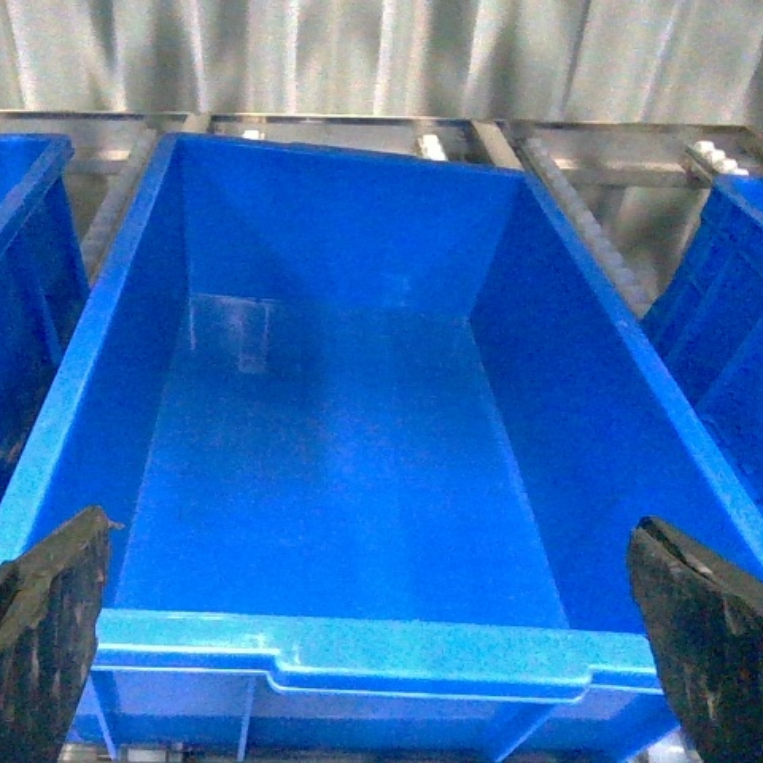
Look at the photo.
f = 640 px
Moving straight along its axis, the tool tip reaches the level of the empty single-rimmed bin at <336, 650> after 66 mm.
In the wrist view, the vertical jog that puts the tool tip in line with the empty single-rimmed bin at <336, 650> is 116 mm down.
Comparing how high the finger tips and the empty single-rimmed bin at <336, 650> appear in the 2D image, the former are higher.
